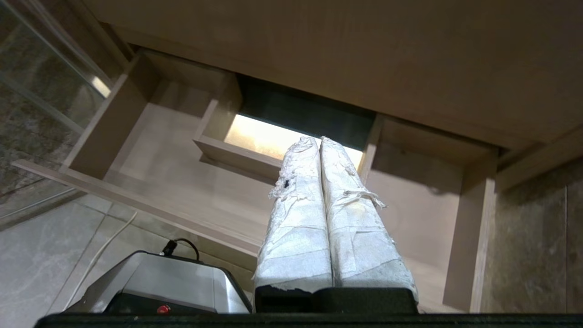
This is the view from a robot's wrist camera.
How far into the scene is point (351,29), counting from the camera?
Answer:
around 471 millimeters
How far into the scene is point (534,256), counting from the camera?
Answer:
around 603 millimeters
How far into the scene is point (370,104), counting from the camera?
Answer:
around 644 millimeters
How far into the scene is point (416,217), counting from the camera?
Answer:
around 741 millimeters
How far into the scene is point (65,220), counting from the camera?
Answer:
around 1019 millimeters
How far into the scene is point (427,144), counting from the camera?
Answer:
around 738 millimeters
